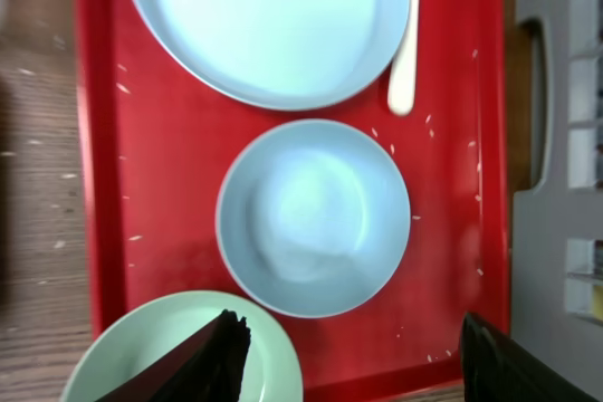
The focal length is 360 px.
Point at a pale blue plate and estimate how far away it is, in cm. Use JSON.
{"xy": [289, 55], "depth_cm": 25.4}
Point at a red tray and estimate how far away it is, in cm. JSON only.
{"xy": [165, 133], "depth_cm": 23.4}
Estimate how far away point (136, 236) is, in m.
0.230
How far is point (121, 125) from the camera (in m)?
0.226
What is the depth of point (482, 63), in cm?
30.5
